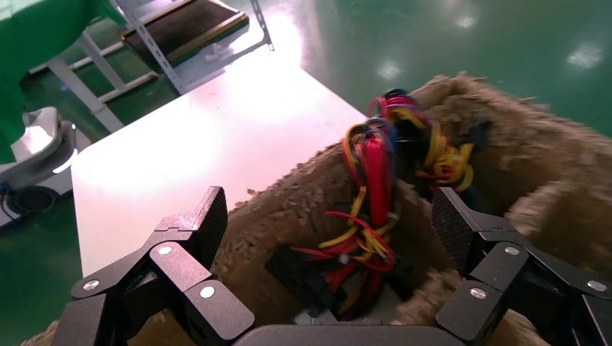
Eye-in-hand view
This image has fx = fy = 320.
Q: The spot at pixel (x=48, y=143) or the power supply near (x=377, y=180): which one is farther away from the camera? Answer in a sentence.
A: Depth comparison of the spot at pixel (x=48, y=143) and the power supply near (x=377, y=180): the farther is the spot at pixel (x=48, y=143).
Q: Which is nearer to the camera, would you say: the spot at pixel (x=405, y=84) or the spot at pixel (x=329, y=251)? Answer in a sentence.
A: In the comparison between the spot at pixel (x=405, y=84) and the spot at pixel (x=329, y=251), the closer to the camera is the spot at pixel (x=329, y=251).
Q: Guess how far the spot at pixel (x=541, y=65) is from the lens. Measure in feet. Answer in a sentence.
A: From where the picture was taken, the spot at pixel (x=541, y=65) is about 5.1 feet away.
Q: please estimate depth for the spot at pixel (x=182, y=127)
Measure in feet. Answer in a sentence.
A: The distance between the camera and the spot at pixel (x=182, y=127) comes out to 2.4 feet.
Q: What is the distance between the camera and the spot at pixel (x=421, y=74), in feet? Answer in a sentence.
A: The spot at pixel (x=421, y=74) lies at roughly 5.7 feet from the camera.
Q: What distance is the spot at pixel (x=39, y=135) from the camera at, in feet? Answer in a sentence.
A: Along the camera's viewing axis, the spot at pixel (x=39, y=135) is 4.9 feet out.
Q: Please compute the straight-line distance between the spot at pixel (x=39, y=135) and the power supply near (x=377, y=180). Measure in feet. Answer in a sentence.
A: distance from the spot at pixel (x=39, y=135) to the power supply near (x=377, y=180) is roughly 6.2 feet
